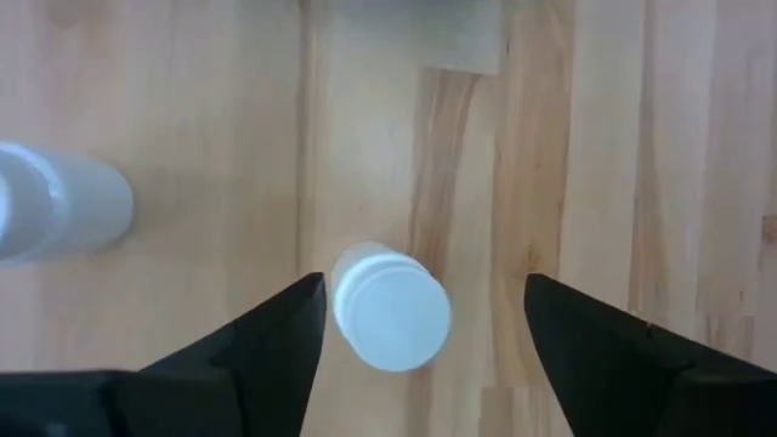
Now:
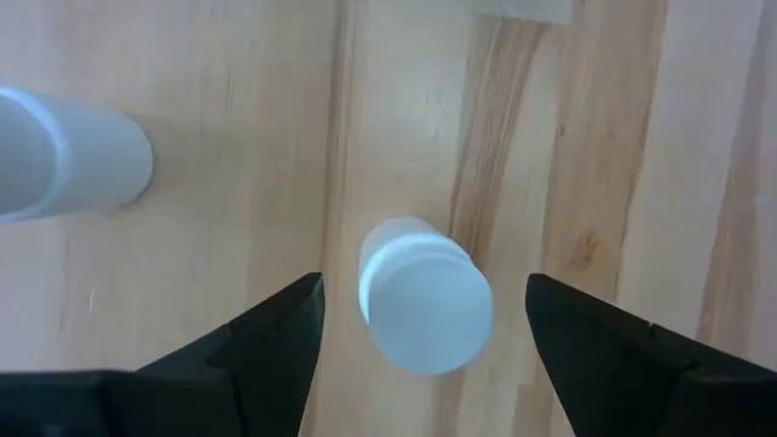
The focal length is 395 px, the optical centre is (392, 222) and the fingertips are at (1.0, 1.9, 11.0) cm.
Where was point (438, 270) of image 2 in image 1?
[403, 282]
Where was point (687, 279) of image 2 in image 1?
[614, 282]
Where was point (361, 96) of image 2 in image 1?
[325, 138]
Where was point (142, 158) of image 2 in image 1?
[123, 201]
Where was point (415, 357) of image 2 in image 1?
[387, 354]
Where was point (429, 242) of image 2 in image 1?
[394, 259]
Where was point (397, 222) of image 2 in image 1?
[364, 246]
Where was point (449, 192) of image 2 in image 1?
[407, 218]
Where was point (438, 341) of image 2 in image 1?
[406, 339]
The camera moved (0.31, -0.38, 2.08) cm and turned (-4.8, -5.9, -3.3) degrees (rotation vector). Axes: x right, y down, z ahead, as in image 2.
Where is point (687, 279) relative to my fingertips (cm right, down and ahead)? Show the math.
Match in image 1: (614, 282)
Lens distortion: small, but there's too little parallax to triangulate reliably
Estimated depth ≈ 18.4 cm
Right of the camera ≈ 14.0 cm
Down from the camera ≈ 2.7 cm
Offset = (right, down, depth) - fingertips = (14.0, 2.7, 18.4) - (1.0, 1.9, 11.0) = (13.0, 0.8, 7.4) cm
Between the fingers? no
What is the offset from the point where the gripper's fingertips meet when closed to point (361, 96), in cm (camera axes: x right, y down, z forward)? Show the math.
Match in image 1: (325, 138)
Lens distortion: small
Corrected for the turn = (325, 138) rotated by (4.8, 5.9, 3.3) degrees = (371, 101)
Disparity in x = 371 - 361 = 10 px
Pixels from centre = 371 - 392 = -21 px
Depth = (focal length * move right - pixels from centre * move ahead) / disparity = (395 * 0.31 - (-21) * 2.08) / 10 = (122.45 - (-43.68)) / 10 = 166.13 / 10 = 16.6 cm
Right of the camera = (x - centre x) * depth / focal length = (361 - 392) * 16.6 / 395 = -1.3 cm
Down from the camera = (y - centre y) * depth / focal length = (96 - 222) * 16.6 / 395 = -5.3 cm
Offset = (right, down, depth) - fingertips = (-1.3, -5.3, 16.6) - (1.0, 1.9, 11.0) = (-2.3, -7.2, 5.6) cm
Between the fingers? no
